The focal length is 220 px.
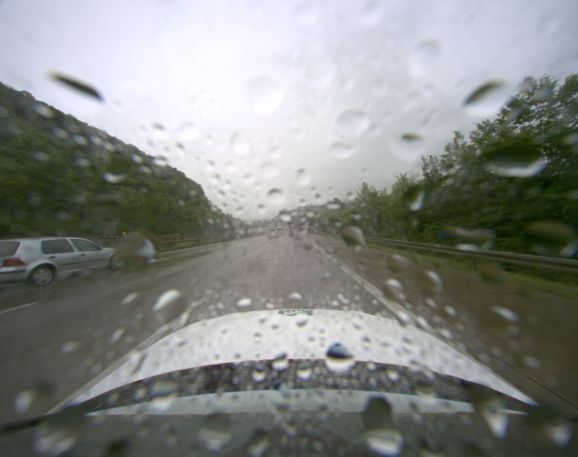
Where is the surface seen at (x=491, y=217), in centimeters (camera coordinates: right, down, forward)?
(1037, -52, 1130)

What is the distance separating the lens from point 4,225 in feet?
87.2

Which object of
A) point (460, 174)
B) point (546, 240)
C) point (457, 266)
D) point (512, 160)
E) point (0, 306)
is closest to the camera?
point (0, 306)

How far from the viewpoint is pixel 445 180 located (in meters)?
14.4

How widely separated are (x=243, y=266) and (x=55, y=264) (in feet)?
18.7

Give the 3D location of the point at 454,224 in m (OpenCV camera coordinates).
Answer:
(10.78, -0.19, 14.48)

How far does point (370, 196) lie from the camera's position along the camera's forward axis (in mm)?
35294

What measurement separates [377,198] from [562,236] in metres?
25.5

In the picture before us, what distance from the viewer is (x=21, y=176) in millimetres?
29194

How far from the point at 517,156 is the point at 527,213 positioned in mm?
2689

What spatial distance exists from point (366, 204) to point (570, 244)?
2780cm

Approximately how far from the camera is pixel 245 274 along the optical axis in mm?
7454

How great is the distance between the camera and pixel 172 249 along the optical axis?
61.2ft

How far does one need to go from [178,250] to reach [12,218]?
27378mm

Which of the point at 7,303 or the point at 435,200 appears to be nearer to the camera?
the point at 7,303

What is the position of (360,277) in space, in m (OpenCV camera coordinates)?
(2.08, 1.54, 6.73)

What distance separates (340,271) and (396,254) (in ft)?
19.0

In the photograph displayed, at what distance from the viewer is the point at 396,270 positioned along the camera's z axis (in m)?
7.59

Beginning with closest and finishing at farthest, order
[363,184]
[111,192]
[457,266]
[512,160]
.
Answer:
[457,266]
[512,160]
[363,184]
[111,192]

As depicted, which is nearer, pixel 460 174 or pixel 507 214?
pixel 507 214

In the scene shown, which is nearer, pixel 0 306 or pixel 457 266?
pixel 0 306

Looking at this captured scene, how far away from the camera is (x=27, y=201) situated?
100.0 feet

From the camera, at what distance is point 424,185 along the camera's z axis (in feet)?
66.8
